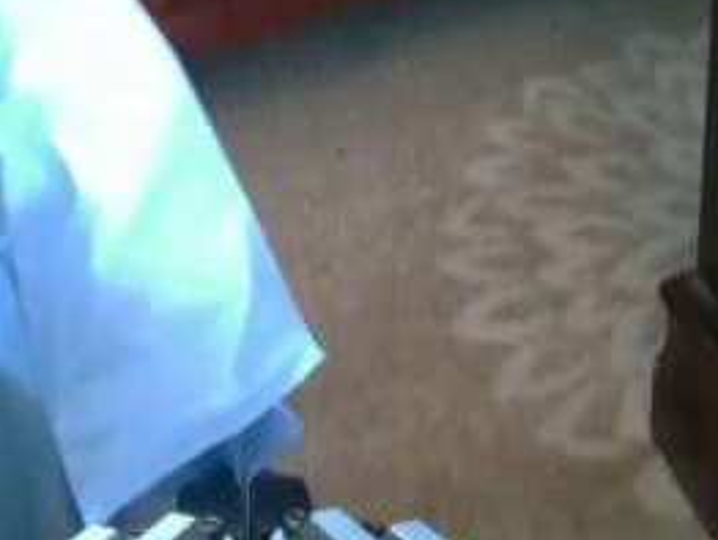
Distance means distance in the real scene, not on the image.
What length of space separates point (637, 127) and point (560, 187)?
0.264 feet

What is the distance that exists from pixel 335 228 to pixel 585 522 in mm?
256

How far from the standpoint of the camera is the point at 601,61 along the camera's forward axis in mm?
764

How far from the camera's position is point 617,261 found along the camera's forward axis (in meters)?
0.600

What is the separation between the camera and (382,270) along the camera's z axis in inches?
24.57

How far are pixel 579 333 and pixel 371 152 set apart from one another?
223 millimetres

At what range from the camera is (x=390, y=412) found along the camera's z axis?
536 millimetres

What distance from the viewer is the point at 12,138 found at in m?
0.220

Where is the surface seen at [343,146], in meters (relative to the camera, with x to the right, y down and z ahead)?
(-0.015, -0.076, 0.733)

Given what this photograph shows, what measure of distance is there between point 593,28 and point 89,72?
64.2cm

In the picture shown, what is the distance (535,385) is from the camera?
53.9 centimetres

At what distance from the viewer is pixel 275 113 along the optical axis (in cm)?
78.4

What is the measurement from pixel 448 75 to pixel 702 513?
15.60 inches

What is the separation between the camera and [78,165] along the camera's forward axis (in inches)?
8.65

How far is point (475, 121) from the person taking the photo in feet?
2.400

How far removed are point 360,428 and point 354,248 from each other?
0.459 ft

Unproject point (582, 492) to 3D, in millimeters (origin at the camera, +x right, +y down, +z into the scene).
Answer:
(109, 83, 485)

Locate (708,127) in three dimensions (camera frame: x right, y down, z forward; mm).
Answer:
(150, -48, 426)
